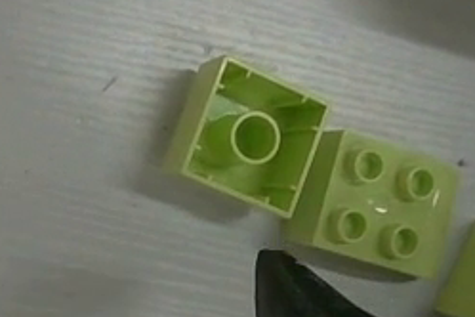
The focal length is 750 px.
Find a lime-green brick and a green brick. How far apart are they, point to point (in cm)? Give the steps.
Lime-green brick: pixel (376, 201), depth: about 19.5 cm
Green brick: pixel (245, 140), depth: about 18.9 cm
Offset across the image: about 3.8 cm
Depth offset = 19.5 - 18.9 = 0.6 cm
Total distance = sqrt(offset across the image^2 + depth offset^2) = sqrt(3.8^2 + 0.6^2) = 3.8 cm
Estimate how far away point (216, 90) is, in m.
0.179
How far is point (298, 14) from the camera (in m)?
0.210
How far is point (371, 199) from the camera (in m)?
0.195
